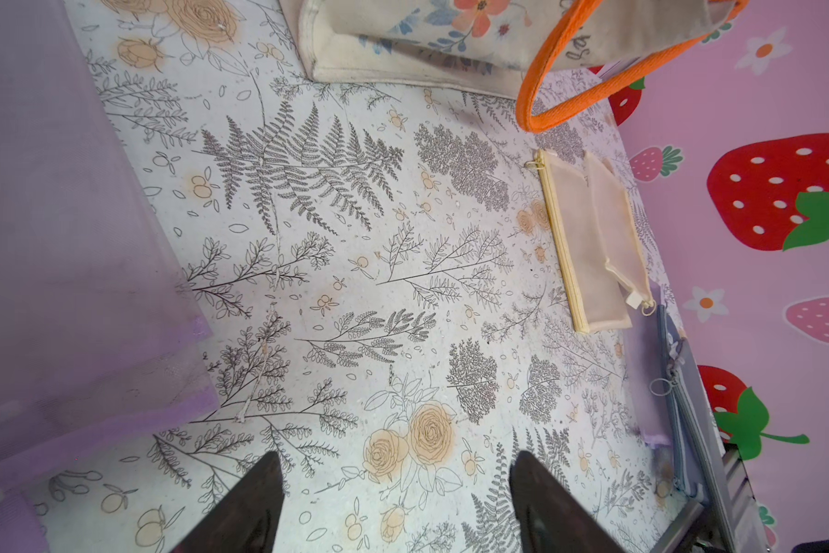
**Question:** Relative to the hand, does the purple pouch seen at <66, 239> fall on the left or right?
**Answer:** I'm going with left.

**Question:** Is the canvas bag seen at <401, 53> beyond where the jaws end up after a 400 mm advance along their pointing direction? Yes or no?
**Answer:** No.

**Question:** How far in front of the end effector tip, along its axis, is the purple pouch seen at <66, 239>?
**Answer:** About 78 mm along the axis.

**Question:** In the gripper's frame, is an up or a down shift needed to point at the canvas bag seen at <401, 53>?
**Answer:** Shift up.

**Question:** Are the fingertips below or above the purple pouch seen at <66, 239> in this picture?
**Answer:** In the picture, the fingertips are below the purple pouch seen at <66, 239>.

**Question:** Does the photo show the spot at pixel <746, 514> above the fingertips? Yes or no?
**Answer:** No.

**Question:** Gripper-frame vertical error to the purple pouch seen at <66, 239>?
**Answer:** Go 41 mm up.

